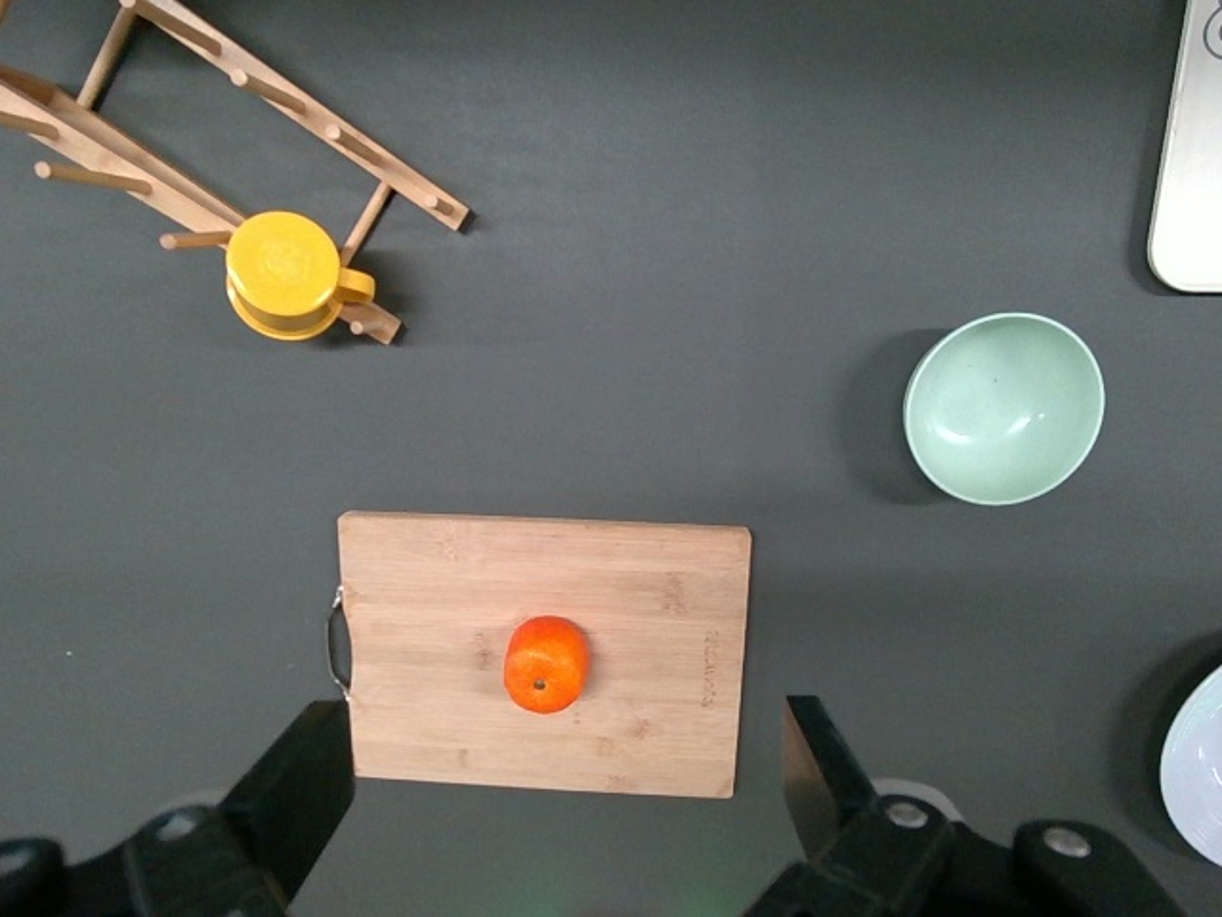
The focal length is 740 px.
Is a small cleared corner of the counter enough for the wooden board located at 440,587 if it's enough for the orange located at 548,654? no
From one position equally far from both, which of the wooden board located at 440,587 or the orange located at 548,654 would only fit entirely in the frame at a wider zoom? the wooden board
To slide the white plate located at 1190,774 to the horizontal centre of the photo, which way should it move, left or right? left
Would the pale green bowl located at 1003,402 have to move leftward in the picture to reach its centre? yes
